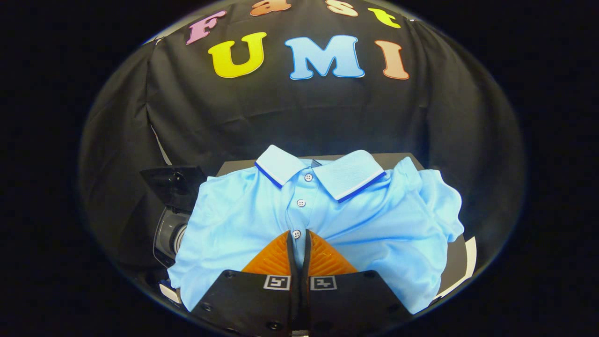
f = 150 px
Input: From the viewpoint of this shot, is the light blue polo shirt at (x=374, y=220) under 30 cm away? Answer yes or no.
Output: yes
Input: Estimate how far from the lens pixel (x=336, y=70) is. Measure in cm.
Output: around 55.6 cm
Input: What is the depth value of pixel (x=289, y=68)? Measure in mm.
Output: around 564 mm
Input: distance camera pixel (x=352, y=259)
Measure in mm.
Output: around 115 mm
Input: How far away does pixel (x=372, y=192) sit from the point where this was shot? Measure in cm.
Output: around 17.0 cm
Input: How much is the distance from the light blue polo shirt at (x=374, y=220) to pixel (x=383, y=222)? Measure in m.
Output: around 0.010 m
